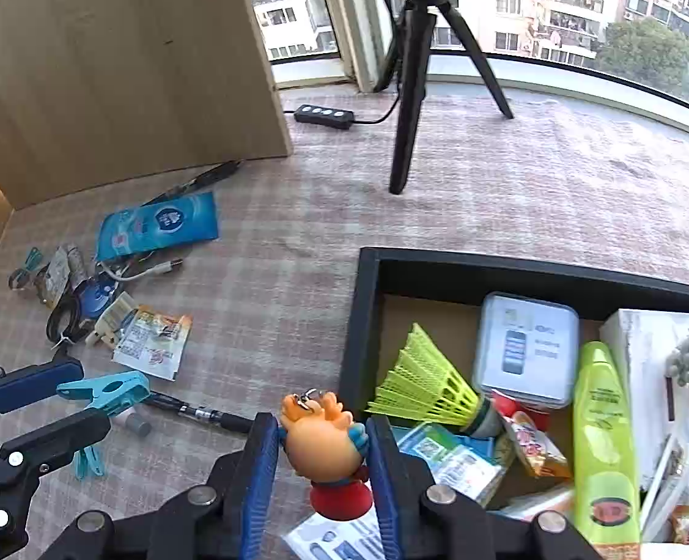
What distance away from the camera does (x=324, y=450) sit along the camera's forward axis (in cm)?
10.0

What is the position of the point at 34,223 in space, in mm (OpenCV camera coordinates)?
(-476, -107, 435)

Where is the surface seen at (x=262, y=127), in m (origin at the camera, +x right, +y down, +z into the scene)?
(-0.077, -0.150, 0.340)

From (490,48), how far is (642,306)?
13.55 inches

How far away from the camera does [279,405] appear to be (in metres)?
0.248

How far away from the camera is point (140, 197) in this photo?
1.274 ft

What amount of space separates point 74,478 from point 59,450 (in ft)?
0.705

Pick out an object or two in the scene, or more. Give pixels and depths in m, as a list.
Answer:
- yellow shuttlecock (424, 384): 0.192 m
- green bottle (601, 445): 0.156 m
- black pen (198, 411): 0.252 m

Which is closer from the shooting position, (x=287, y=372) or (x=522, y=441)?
(x=522, y=441)

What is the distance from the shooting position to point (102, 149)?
37.3cm

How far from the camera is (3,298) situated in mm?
375

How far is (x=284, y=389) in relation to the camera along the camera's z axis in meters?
0.253

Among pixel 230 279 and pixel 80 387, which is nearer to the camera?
pixel 80 387

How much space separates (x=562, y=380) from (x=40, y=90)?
0.586 m

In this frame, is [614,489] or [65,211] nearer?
[614,489]

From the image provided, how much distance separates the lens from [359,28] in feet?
1.061

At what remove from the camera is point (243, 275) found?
1.004ft

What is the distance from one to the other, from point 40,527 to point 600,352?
507mm
